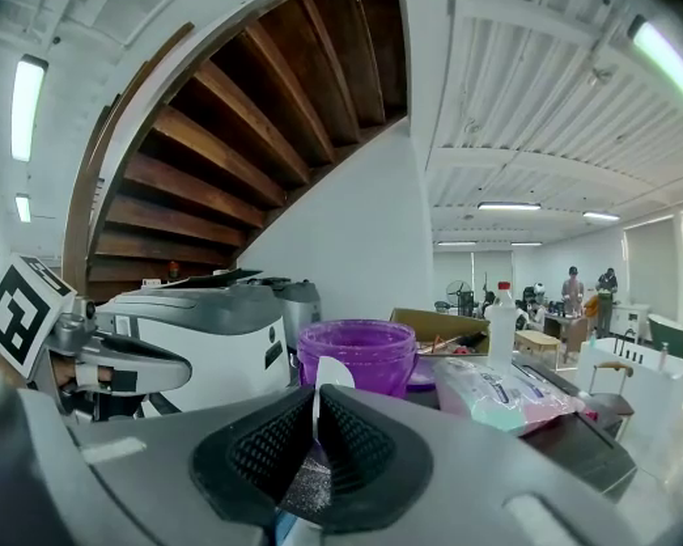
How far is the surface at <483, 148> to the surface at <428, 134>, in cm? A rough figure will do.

100 cm

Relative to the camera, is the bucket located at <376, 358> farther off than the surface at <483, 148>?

nope

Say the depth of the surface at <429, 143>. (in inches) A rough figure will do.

64 in

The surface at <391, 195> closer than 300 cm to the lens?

yep

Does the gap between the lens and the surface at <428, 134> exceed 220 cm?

nope

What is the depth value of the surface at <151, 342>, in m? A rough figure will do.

0.33 m

